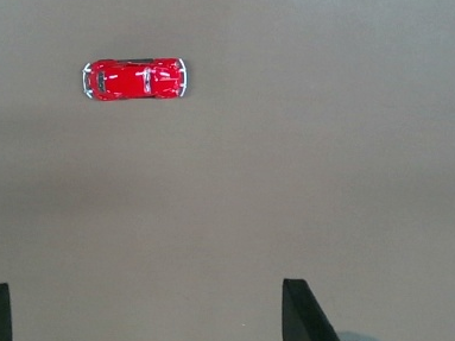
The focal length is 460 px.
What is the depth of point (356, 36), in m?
0.525
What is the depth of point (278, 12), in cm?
52.1
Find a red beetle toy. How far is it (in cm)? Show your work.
Location: (136, 80)
Edges: (82, 81), (186, 77)
Size in the image = √((186 - 82)² + (81 - 77)²) = 104 px
True size ≈ 12.0 cm
Distance from the camera = focal length · true size / size in the image = 460 · 12.0 / 104 = 53.1 cm
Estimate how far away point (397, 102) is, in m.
0.540
